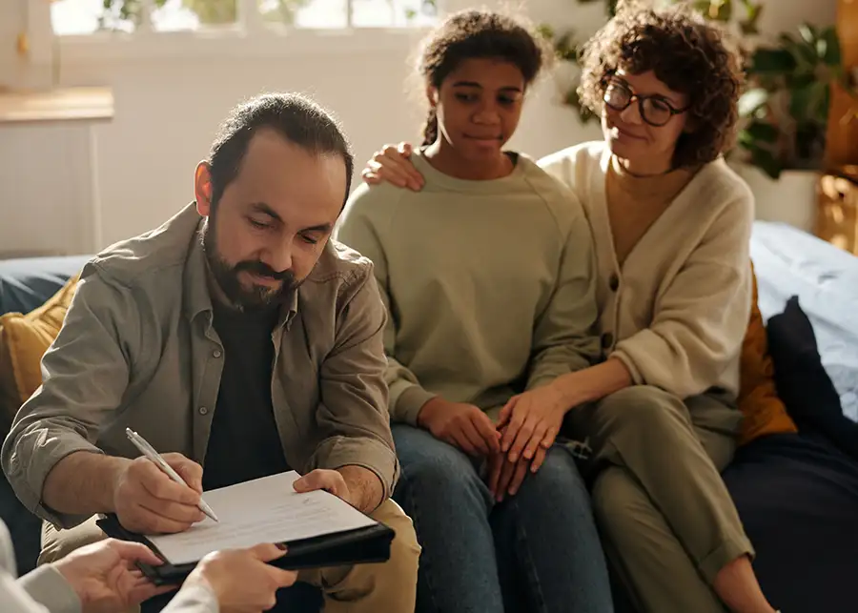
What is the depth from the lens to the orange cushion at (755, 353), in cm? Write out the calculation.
Edges: (752, 266), (792, 432)
Actual size across the line of sight ~ 33.7 cm
Size in the image = sqrt((792 - 752)**2 + (432 - 266)**2) = 171 px
Focal length ~ 1150 px
Distance from the camera = focal length * actual size / size in the image = 1150 * 33.7 / 171 = 226.6 cm
